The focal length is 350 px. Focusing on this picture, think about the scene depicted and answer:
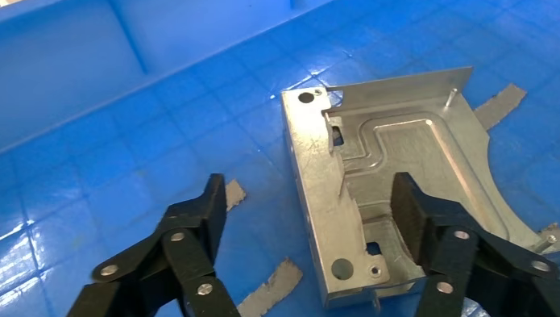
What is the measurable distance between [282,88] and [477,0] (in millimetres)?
248

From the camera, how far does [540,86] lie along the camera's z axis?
0.301 m

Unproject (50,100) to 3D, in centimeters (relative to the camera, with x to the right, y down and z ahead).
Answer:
(-20.2, -5.1, 31.1)

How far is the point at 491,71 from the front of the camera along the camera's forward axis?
1.039 ft

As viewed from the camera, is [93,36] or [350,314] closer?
[350,314]

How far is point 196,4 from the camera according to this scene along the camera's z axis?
1.064 feet

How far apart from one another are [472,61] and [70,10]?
346mm

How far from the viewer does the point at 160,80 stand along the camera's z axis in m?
0.351

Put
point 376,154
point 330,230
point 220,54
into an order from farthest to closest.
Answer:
point 220,54, point 376,154, point 330,230

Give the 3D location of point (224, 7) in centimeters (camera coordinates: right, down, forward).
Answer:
(-5.3, -14.5, 34.1)

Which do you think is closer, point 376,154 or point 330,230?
point 330,230

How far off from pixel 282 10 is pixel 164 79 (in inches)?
5.69

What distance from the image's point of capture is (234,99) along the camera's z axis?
0.323 meters

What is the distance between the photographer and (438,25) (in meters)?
0.363

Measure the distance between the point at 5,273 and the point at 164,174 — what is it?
124 mm

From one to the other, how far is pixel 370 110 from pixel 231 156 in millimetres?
114

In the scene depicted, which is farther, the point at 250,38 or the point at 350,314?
the point at 250,38

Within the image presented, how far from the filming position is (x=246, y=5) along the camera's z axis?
0.351 meters

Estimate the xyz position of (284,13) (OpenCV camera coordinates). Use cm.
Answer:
(0.5, -15.6, 38.2)

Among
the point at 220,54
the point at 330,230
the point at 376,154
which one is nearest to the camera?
the point at 330,230

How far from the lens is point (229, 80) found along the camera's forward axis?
34.0cm

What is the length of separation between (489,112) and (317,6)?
0.719ft

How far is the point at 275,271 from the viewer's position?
8.73 inches
